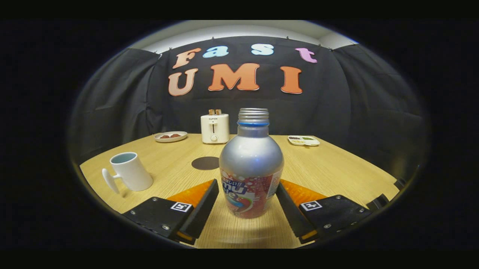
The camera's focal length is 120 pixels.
With equal real widths, which would appear narrower in the image: the bottle at 251,164 or the white toaster? the white toaster
Does the white toaster fall short of being as close to the camera as the bottle at 251,164? yes
